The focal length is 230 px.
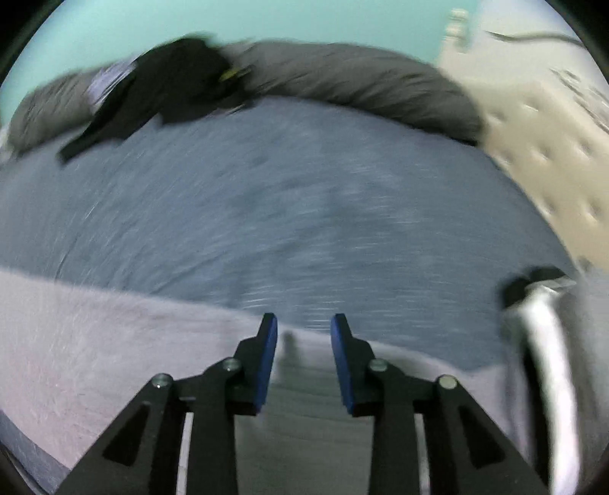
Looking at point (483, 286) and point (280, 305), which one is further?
point (483, 286)

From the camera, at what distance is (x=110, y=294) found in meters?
0.170

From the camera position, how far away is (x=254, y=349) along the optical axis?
0.093 metres

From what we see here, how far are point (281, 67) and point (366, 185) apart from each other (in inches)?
16.26

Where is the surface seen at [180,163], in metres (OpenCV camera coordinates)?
(-0.217, -0.173, 0.346)

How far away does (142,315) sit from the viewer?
0.168 meters

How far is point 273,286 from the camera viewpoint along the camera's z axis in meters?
0.223

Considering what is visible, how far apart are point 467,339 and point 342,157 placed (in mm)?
368

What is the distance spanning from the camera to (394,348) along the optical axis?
195 mm

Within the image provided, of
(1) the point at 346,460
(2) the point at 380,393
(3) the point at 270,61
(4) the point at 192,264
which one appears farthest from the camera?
(3) the point at 270,61

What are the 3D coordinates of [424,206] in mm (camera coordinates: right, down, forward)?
(200, -91, 349)

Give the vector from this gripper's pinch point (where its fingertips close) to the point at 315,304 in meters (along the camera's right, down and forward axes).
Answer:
(0.009, 0.004, 0.088)

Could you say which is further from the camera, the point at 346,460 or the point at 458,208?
the point at 458,208

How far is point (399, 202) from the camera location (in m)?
0.347

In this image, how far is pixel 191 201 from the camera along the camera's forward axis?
0.284 meters

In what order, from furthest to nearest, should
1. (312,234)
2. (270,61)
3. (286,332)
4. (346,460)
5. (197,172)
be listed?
(270,61) → (197,172) → (312,234) → (286,332) → (346,460)

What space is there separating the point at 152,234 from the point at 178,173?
14.1 centimetres

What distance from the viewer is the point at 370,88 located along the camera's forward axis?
1.518 feet

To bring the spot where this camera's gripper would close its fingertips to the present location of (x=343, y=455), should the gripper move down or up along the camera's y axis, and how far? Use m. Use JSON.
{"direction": "down", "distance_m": 0.105}

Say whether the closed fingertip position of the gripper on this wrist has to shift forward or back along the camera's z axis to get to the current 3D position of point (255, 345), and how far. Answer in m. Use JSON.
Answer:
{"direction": "back", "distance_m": 0.033}

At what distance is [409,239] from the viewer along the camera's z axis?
295mm

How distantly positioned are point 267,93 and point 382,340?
23.00 inches

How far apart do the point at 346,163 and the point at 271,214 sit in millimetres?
200

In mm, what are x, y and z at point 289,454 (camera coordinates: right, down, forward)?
(-10, 135, 123)

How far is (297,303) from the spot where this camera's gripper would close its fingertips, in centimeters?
8.6

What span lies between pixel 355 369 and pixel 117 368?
189 mm

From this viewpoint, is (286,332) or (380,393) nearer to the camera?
(380,393)
